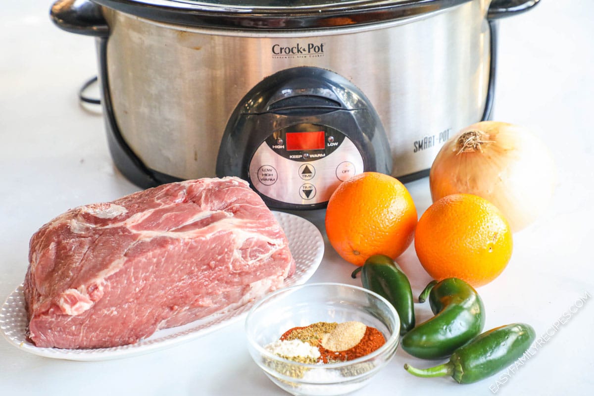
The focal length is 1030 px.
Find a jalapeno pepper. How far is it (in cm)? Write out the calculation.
Position in the image: (483, 355)
Edge pixels: (413, 374), (534, 333)
Size in the image = √((534 - 413)² + (374 - 333)²) = 128 px
Actual size ≈ 9.1 cm
Depth = focal length · actual size / size in the image = 1030 · 9.1 / 128 = 73.2 cm
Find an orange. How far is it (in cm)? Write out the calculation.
Position in the image: (463, 240)
Edge pixels: (417, 228), (511, 252)
Size in the image = √((511 - 417)² + (252 - 228)²) = 97 px
Actual size ≈ 7.6 cm
Depth = focal length · actual size / size in the image = 1030 · 7.6 / 97 = 80.7 cm
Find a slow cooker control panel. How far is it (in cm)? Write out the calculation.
Position in the image: (303, 163)
Edge pixels: (250, 174), (359, 154)
Size in the image = √((359 - 250)² + (174 - 154)²) = 111 px
Actual size ≈ 9.6 cm
Depth = focal length · actual size / size in the image = 1030 · 9.6 / 111 = 89.1 cm
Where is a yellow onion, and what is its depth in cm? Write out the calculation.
Position in the image: (496, 170)
Edge pixels: (438, 153), (553, 186)
Size in the image = √((553 - 438)² + (186 - 153)²) = 120 px
Actual size ≈ 10.2 cm
Depth = focal length · actual size / size in the image = 1030 · 10.2 / 120 = 87.5 cm
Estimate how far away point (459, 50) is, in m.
0.925
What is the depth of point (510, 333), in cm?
74.0
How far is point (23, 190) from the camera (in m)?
1.038
